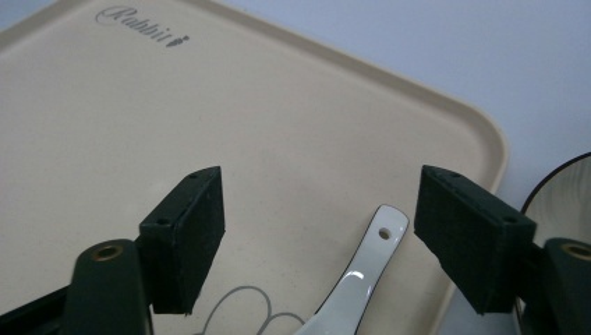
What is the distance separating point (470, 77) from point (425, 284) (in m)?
0.15

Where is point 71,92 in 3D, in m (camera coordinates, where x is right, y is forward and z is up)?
(-0.166, 0.224, 0.055)

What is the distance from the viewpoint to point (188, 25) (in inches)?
10.19

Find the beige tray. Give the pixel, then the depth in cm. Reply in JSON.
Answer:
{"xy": [173, 126], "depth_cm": 20.2}

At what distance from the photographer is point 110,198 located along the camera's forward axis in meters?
0.18

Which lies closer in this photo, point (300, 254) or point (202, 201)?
point (202, 201)

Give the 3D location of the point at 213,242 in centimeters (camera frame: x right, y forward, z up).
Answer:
(-2.4, 8.9, -2.2)

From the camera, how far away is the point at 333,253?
15.4 cm

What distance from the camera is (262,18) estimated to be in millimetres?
245

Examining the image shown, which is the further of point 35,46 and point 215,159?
point 35,46

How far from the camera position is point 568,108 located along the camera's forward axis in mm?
198

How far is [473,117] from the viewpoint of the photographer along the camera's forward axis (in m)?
0.19

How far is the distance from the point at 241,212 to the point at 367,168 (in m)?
0.08

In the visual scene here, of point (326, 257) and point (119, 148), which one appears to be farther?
point (119, 148)

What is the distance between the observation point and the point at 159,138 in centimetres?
19.7

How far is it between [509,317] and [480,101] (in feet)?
0.44

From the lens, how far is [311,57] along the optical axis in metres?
0.23

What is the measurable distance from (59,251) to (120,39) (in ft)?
0.59
